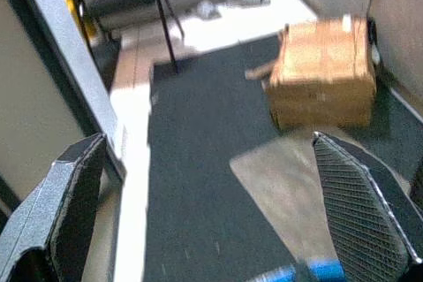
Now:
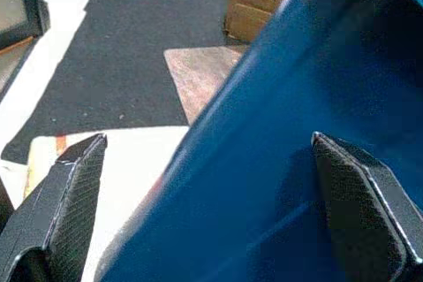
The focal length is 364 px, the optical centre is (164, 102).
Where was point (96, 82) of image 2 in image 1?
[184, 217]
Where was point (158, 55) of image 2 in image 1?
[226, 169]
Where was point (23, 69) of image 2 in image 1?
[121, 225]
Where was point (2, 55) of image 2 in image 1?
[99, 216]
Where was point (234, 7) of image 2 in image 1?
[276, 103]
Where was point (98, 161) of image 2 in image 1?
on the gripper
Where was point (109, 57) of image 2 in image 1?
[185, 187]
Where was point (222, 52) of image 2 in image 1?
[280, 146]
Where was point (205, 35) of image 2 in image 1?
[258, 132]
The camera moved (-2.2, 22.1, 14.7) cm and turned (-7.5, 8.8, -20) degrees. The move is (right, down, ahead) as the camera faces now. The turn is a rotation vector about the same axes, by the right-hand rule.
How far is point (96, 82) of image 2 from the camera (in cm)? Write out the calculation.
Same point in image 1: (184, 217)
Lens distortion: small
With the camera's turn undone = (184, 217) rotated by (7.5, -8.8, 20) degrees = (98, 159)
Parallax in y = 159 - 82 = 77 px
Pixels from centre = 159 - 102 = 57 px
Depth = (focal length * move down - pixels from centre * move ahead) / parallax = (364 * 22.1 - 57 * 14.7) / 77 = (8044.4 - 837.9) / 77 = 7206.5 / 77 = 93.6 cm
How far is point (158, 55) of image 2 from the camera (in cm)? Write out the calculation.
Same point in image 1: (226, 169)
Lens distortion: small
With the camera's turn undone = (226, 169) rotated by (7.5, -8.8, 20) degrees = (152, 128)
Parallax in y = 128 - 55 = 73 px
Pixels from centre = 128 - 102 = 26 px
Depth = (focal length * move down - pixels from centre * move ahead) / parallax = (364 * 22.1 - 26 * 14.7) / 73 = (8044.4 - 382.2) / 73 = 7662.2 / 73 = 105.0 cm
